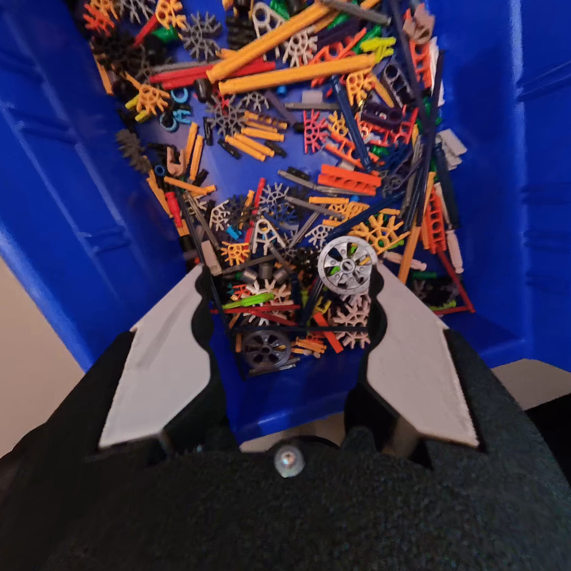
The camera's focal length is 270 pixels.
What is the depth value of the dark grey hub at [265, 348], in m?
Estimated at 0.203 m.
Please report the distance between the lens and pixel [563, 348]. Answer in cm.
13.7 cm, roughly.
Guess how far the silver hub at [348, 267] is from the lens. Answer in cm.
Looks like 17.2 cm.
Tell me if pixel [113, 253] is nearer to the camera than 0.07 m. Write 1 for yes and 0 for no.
0
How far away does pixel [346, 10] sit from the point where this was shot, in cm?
Around 13.6 cm.
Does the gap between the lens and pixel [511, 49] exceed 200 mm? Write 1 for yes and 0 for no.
0
